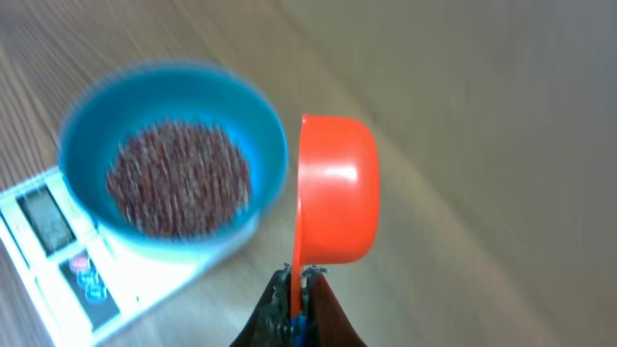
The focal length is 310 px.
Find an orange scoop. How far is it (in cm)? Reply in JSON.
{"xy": [337, 211], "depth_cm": 10.5}
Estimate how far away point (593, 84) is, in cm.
26.9
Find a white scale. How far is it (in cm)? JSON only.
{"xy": [94, 283], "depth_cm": 25.8}
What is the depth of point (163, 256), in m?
0.277
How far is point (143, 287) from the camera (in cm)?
26.4
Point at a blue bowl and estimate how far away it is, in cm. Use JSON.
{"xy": [189, 92], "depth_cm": 30.4}
